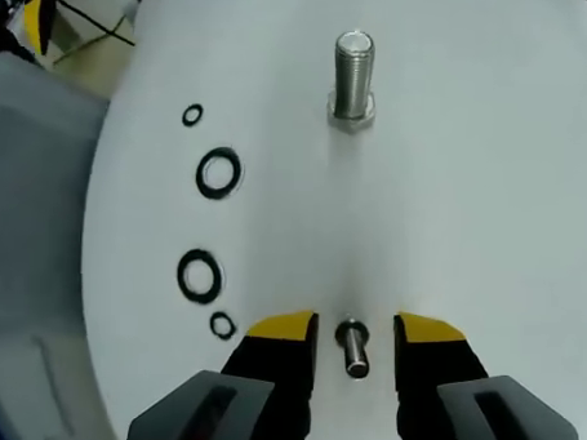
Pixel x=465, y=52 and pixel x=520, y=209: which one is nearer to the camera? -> Pixel x=520, y=209.
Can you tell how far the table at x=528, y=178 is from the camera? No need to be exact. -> 140 millimetres.
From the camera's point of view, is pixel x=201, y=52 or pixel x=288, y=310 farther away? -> Pixel x=201, y=52.
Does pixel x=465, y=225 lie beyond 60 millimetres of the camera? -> Yes.
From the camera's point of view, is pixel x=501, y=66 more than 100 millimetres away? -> Yes.
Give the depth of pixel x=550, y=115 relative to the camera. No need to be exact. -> 141 millimetres.
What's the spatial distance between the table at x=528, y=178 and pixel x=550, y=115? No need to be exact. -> 76 millimetres.
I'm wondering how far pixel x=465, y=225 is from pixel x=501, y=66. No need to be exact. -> 151 millimetres.
